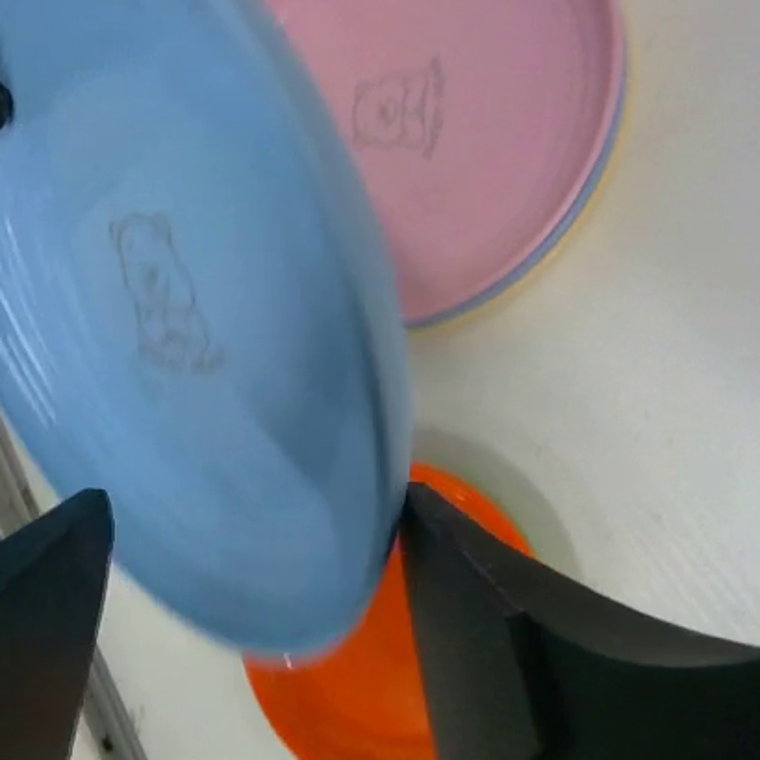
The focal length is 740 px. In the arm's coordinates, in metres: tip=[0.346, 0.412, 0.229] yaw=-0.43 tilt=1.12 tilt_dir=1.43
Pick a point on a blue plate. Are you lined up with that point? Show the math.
Blue plate: pixel (158, 260)
Going straight down, the gripper lands at: (340, 504)
Gap right in the image ≈ -0.043 m
Gap up in the image ≈ 0.066 m
Image right, in the arm's axes = (cos(yaw), sin(yaw)) = (cos(-0.43), sin(-0.43)) = (0.909, -0.417)
Image up, in the arm's axes = (-sin(yaw), cos(yaw)) = (0.417, 0.909)
Move = gap right * image right + gap up * image up = -0.043 * (0.909, -0.417) + 0.066 * (0.417, 0.909) = (-0.012, 0.078) m
New position = tip + move = (0.346, 0.412) + (-0.012, 0.078) = (0.334, 0.490) m
Distance to move = sqrt((-0.012)^2 + 0.078^2) = 0.079 m
Lined up (within 0.02 m)? 0.079 >= 0.02, so no
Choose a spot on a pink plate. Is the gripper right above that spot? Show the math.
Pink plate: pixel (468, 71)
Going straight down, the gripper lands at: (340, 504)
Gap right in the image ≈ 0.003 m
Gap up in the image ≈ 0.195 m
Image right, in the arm's axes = (cos(yaw), sin(yaw)) = (cos(-0.43), sin(-0.43)) = (0.909, -0.417)
Image up, in the arm's axes = (-sin(yaw), cos(yaw)) = (0.417, 0.909)
Move = gap right * image right + gap up * image up = 0.003 * (0.909, -0.417) + 0.195 * (0.417, 0.909) = (0.084, 0.176) m
New position = tip + move = (0.346, 0.412) + (0.084, 0.176) = (0.430, 0.588) m
Distance to move = sqrt(0.084^2 + 0.176^2) = 0.195 m
Lined up (within 0.02 m)? 0.195 >= 0.02, so no
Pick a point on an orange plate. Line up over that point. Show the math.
Orange plate: pixel (347, 714)
Going straight down, the gripper lands at: (340, 504)
Gap right in the image ≈ -0.076 m
Gap up in the image ≈ -0.090 m
Image right, in the arm's axes = (cos(yaw), sin(yaw)) = (cos(-0.43), sin(-0.43)) = (0.909, -0.417)
Image up, in the arm's axes = (-sin(yaw), cos(yaw)) = (0.417, 0.909)
Move = gap right * image right + gap up * image up = -0.076 * (0.909, -0.417) + (-0.090) * (0.417, 0.909) = (-0.107, -0.050) m
New position = tip + move = (0.346, 0.412) + (-0.107, -0.050) = (0.239, 0.362) m
Distance to move = sqrt((-0.107)^2 + (-0.050)^2) = 0.118 m
Lined up already (within 0.02 m)? 0.118 >= 0.02, so no
